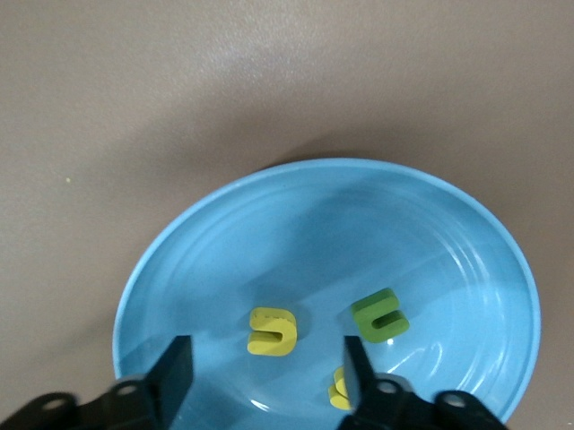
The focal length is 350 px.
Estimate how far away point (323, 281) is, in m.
0.170
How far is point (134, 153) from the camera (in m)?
0.151
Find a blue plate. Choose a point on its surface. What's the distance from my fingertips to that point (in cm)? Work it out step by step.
Where the fingertips would meet: pixel (267, 350), depth ≈ 16.4 cm
Blue plate: pixel (303, 237), depth ≈ 16.2 cm
Ahead = object depth - fingertip depth = 16.2 - 16.4 = -0.2 cm
Right of the fingertips ≈ 1.7 cm
Down from the fingertips ≈ -5.3 cm
Distance = sqrt(ahead^2 + right^2 + down^2) = sqrt((-0.2)^2 + 1.7^2 + (-5.3)^2) = 5.6 cm
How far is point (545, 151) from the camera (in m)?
0.160
